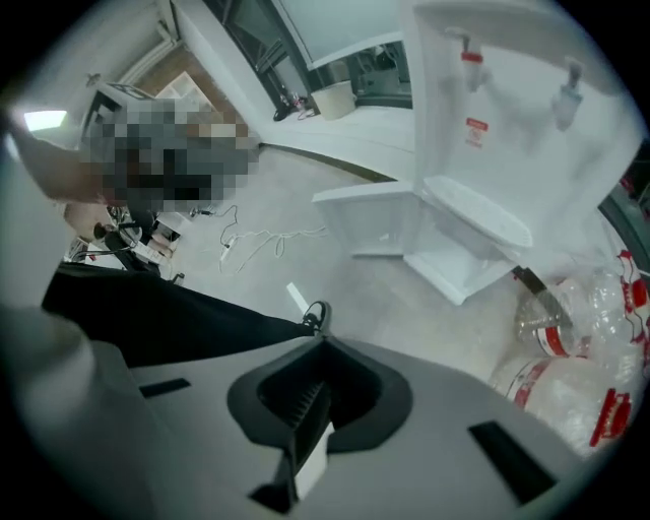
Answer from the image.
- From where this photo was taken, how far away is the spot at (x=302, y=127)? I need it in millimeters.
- I'd estimate 1049 millimeters.
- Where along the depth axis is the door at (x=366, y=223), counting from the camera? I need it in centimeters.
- It's about 49.9 centimeters away.
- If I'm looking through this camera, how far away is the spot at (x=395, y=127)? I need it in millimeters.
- Approximately 504 millimeters.
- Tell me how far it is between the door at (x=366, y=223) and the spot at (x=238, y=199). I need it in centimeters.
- Just about 172.3 centimeters.
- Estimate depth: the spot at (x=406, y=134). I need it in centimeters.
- About 48.6 centimeters from the camera.
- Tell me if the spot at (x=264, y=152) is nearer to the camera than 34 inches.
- Nope
